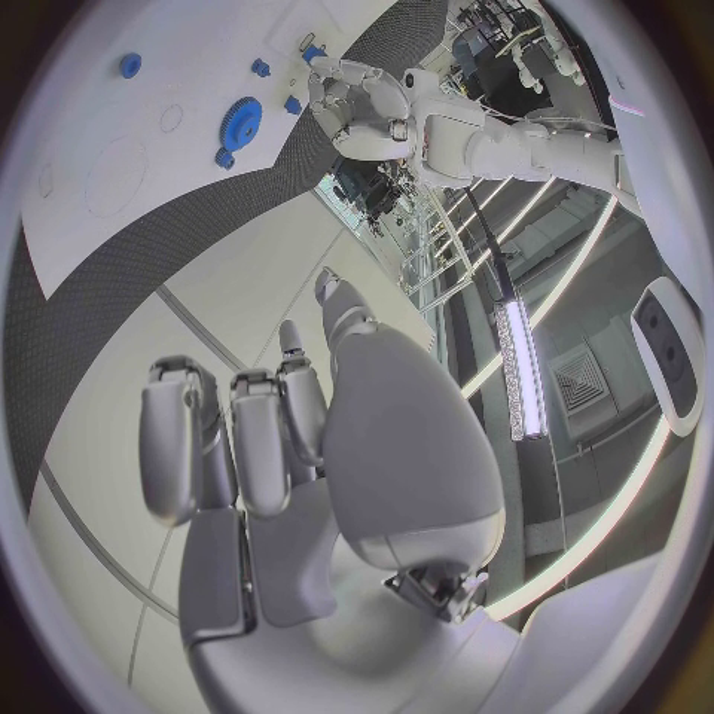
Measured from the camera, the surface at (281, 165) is 331mm away.
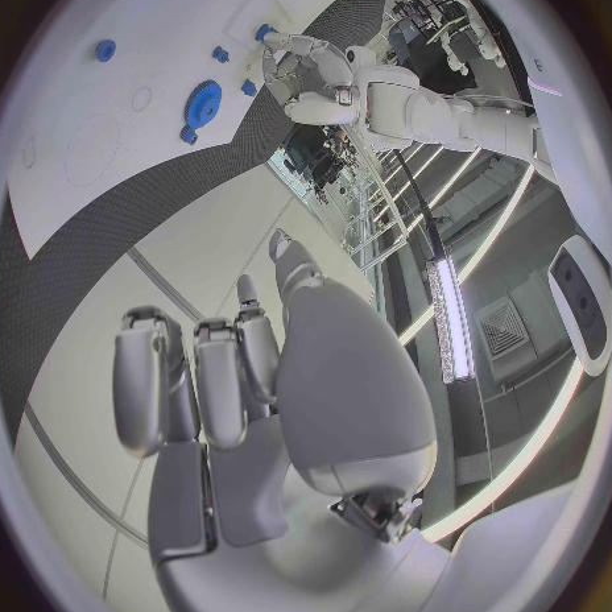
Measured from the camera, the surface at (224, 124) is 234mm away.
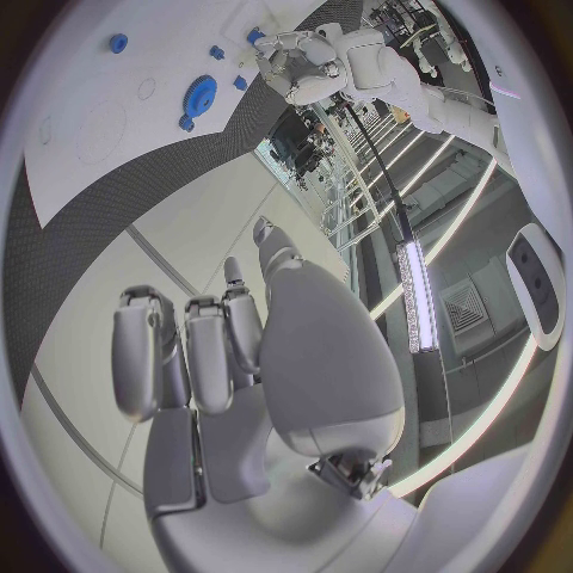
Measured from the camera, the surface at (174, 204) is 767mm away.
